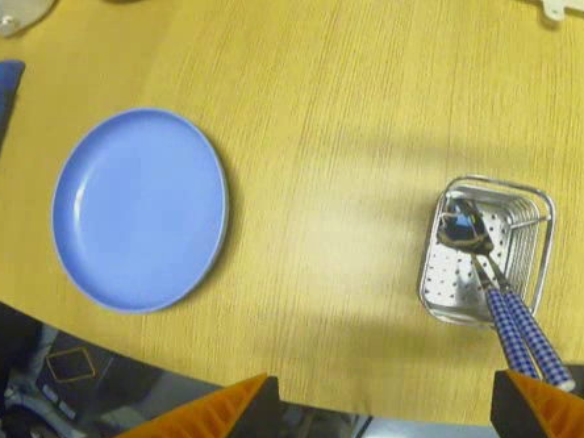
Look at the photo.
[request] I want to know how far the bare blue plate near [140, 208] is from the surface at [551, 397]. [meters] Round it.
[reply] 0.38 meters
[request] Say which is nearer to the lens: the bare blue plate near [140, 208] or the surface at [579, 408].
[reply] the surface at [579, 408]
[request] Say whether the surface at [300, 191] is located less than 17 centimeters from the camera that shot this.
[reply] nope
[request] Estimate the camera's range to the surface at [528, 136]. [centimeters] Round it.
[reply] 33 centimeters
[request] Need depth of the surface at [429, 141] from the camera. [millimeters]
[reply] 353 millimeters
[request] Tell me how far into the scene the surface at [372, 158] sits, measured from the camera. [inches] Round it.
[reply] 14 inches
